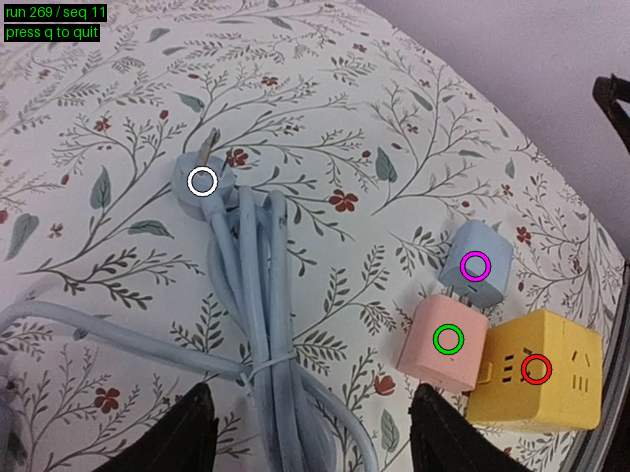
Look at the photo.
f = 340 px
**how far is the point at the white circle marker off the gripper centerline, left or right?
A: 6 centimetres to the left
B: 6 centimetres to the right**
A: 6 centimetres to the left

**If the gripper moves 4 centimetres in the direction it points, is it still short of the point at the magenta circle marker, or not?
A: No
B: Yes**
B: Yes

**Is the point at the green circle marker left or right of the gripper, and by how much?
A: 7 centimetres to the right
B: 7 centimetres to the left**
A: 7 centimetres to the right

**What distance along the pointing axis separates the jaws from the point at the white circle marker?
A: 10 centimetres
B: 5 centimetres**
A: 10 centimetres

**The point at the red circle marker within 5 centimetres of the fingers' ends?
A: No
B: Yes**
A: No

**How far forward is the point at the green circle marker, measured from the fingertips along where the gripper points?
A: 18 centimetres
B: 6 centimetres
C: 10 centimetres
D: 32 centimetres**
B: 6 centimetres

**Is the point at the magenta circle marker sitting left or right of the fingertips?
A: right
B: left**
A: right

